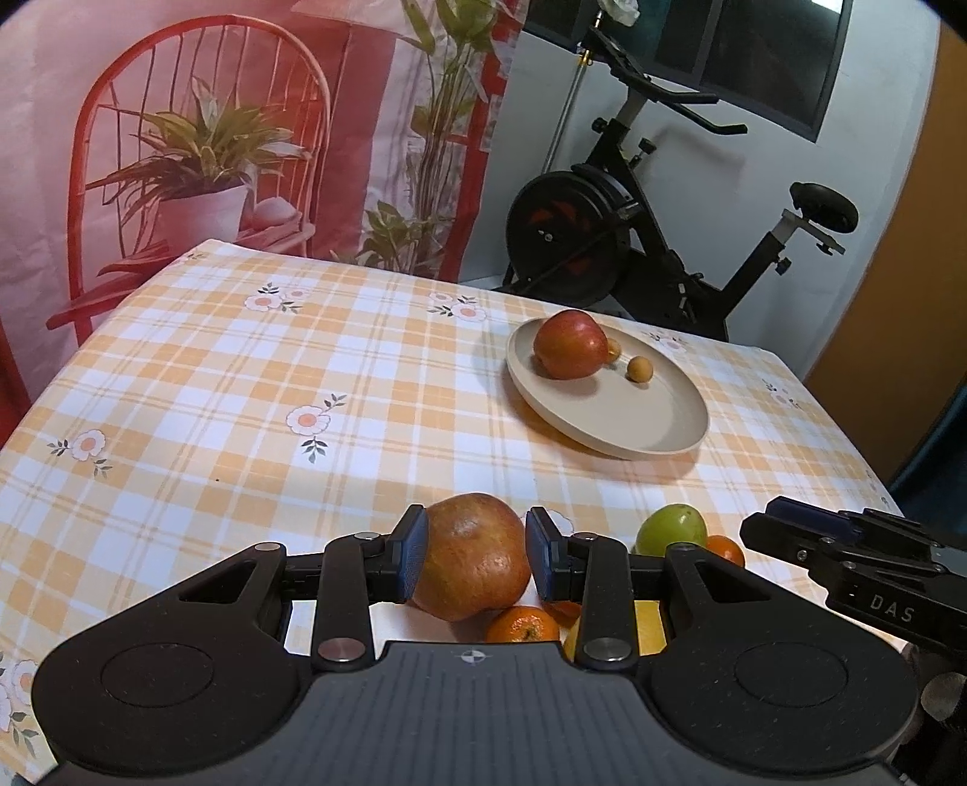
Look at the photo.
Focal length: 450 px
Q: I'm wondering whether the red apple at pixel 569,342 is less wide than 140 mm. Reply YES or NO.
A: YES
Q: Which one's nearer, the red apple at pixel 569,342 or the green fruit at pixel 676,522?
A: The green fruit
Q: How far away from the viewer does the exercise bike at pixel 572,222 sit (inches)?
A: 53.1 in
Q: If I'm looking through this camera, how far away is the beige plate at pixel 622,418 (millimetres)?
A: 382 mm
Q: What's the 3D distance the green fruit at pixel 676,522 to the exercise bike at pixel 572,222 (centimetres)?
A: 130.8 cm
